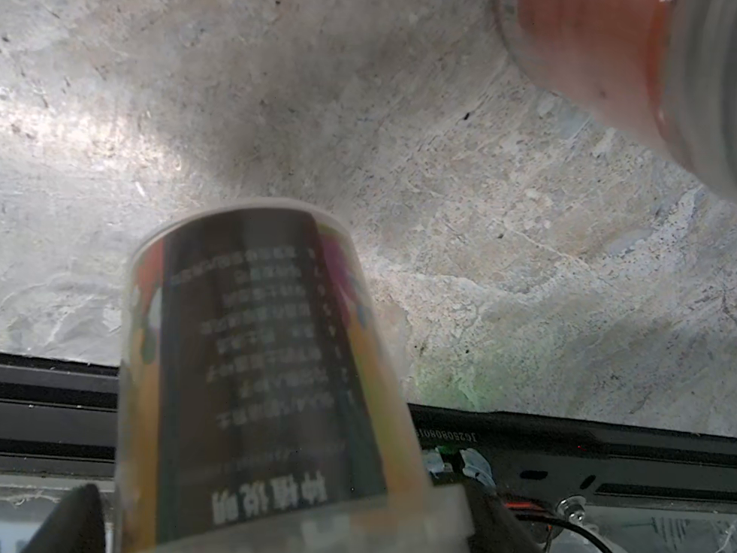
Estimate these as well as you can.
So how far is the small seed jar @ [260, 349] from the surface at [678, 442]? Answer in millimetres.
315mm
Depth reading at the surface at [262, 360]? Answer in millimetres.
83mm
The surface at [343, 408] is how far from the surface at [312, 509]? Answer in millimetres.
15mm
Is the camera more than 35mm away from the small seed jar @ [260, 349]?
yep
